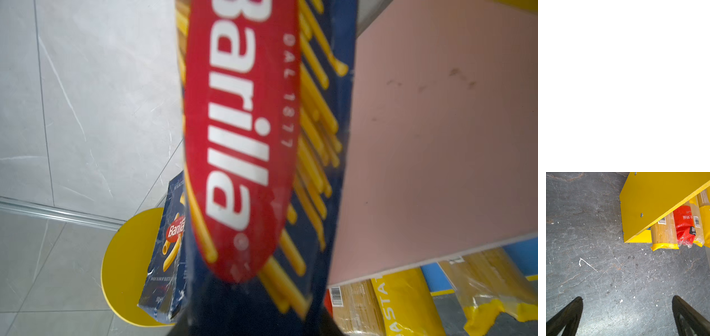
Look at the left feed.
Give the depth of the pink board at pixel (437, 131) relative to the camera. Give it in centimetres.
12.2 cm

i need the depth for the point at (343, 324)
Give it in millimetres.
333 mm

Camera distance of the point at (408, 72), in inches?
5.9 in

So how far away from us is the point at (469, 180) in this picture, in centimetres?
10.4 cm

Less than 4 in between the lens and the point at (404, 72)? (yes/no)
no

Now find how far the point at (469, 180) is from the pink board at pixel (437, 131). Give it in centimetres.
3.4 cm

